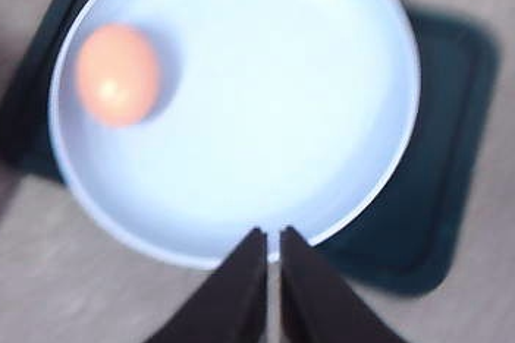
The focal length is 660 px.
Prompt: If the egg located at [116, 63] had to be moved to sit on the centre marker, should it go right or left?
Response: right

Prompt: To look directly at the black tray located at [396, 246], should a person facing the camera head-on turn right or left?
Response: left

